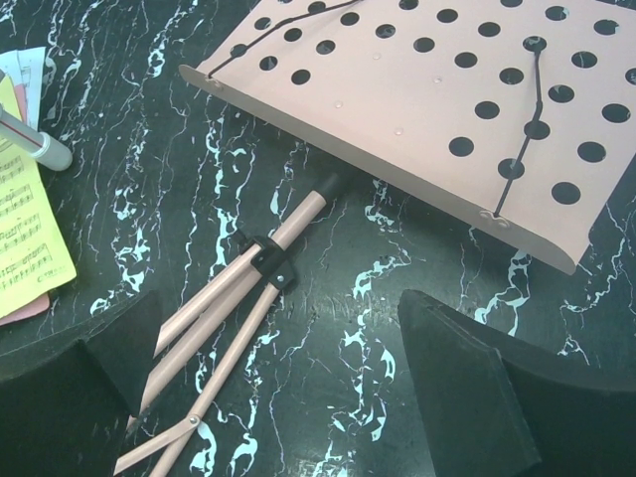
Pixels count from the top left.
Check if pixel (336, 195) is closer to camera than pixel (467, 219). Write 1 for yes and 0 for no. 0
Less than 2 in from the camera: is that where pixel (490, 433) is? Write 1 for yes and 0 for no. 0
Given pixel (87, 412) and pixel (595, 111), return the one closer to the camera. Pixel (87, 412).
